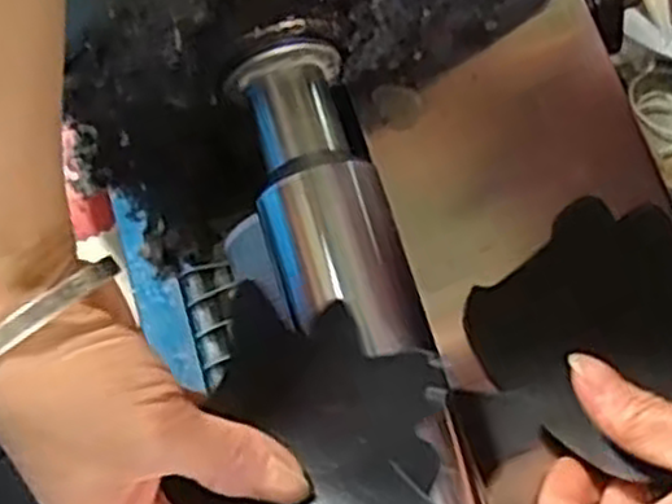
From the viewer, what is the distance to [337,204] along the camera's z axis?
29.4cm

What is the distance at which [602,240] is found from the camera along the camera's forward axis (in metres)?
0.332

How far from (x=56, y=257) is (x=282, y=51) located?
0.357 ft

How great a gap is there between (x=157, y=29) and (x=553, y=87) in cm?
20.9

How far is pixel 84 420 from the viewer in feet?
0.791

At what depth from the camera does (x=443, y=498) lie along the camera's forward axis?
0.837 feet

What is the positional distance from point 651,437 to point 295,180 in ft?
0.439

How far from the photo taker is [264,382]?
0.974 ft

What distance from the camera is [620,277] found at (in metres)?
0.327

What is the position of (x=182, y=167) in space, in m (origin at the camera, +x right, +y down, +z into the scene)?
(-0.065, -0.035, 0.385)

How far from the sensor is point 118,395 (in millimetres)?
242

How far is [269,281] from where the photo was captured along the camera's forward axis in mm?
304

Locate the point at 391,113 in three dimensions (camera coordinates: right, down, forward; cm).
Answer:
(2.1, -5.3, 35.3)

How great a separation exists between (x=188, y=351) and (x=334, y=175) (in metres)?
0.115

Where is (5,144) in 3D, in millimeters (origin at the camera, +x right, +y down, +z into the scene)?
(-87, -28, 240)

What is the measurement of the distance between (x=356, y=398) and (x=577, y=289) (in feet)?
0.326

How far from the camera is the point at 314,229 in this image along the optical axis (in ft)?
0.952
